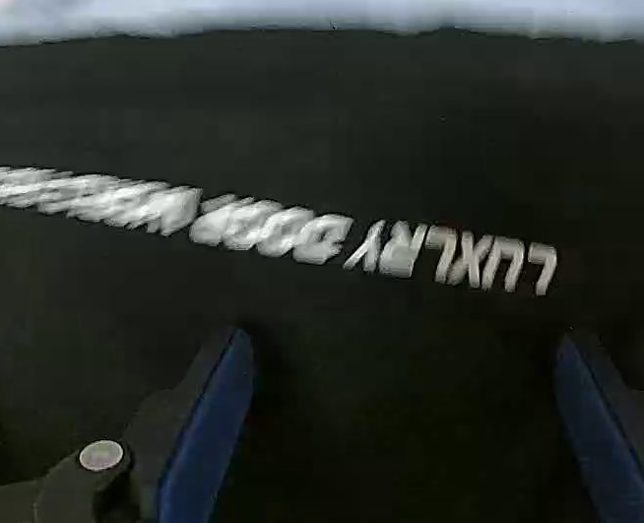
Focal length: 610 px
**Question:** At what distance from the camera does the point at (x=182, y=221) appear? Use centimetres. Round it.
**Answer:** 15 cm

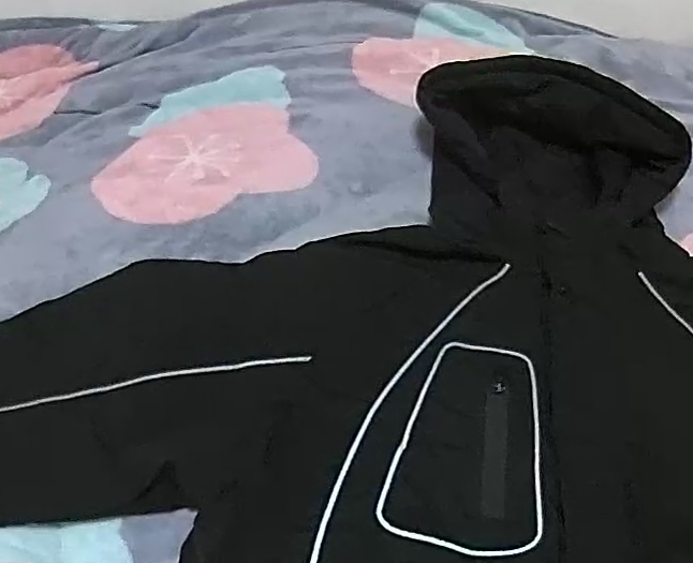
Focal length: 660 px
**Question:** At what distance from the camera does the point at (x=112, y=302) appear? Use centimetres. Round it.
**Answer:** 48 cm

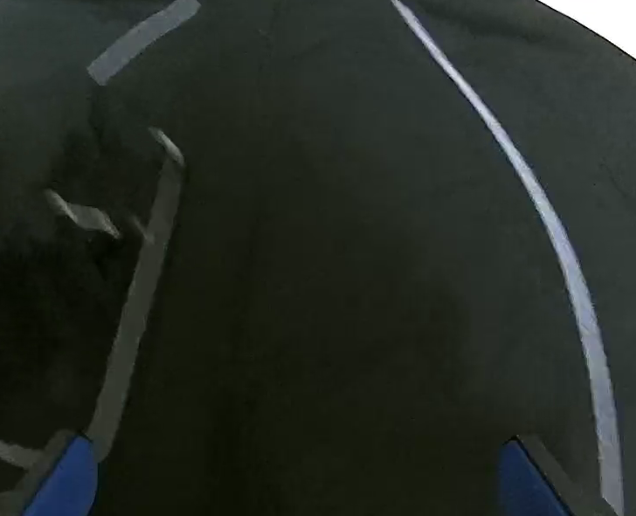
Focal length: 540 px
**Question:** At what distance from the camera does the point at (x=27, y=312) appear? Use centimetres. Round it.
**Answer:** 20 cm

